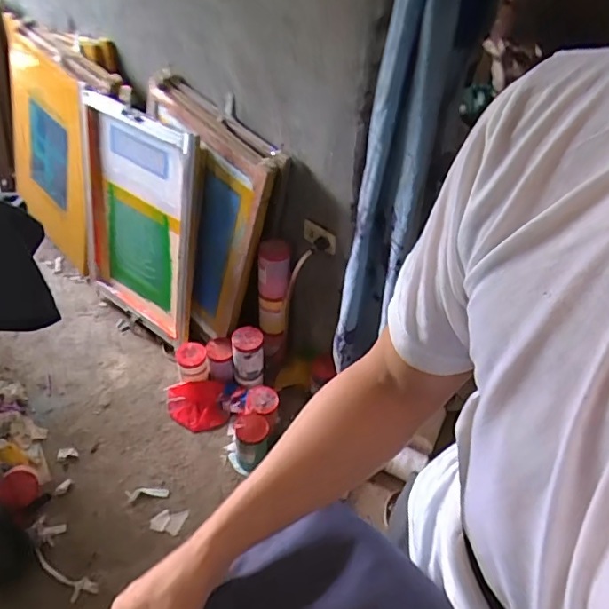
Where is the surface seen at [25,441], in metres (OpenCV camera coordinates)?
(-0.858, 0.421, 1.565)

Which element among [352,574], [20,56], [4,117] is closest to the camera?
[352,574]

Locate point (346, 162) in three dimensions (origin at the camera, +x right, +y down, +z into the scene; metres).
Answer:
(0.117, -0.392, 1.412)

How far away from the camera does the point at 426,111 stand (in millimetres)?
976

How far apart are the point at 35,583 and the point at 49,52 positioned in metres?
1.657

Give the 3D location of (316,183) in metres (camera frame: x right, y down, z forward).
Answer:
(0.034, -0.341, 1.431)

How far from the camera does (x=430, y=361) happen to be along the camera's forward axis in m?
0.396

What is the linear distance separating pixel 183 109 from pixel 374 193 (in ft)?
2.223

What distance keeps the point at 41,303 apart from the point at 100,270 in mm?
1089

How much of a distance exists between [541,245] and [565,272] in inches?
0.80

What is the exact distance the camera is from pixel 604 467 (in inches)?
9.48

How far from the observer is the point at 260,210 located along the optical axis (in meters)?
1.451

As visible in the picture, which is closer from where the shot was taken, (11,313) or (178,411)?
(11,313)

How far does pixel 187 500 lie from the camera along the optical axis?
58.28 inches

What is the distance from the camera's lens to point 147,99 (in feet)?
5.031

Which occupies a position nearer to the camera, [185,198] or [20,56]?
[185,198]

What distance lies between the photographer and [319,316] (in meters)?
1.671

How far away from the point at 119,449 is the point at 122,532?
0.835 feet

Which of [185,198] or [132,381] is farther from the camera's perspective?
[132,381]

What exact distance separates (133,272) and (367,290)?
0.827m

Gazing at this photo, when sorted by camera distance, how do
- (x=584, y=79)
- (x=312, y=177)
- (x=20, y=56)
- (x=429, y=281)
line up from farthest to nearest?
(x=20, y=56) → (x=312, y=177) → (x=429, y=281) → (x=584, y=79)

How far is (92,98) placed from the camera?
1522mm

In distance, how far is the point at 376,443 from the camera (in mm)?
448
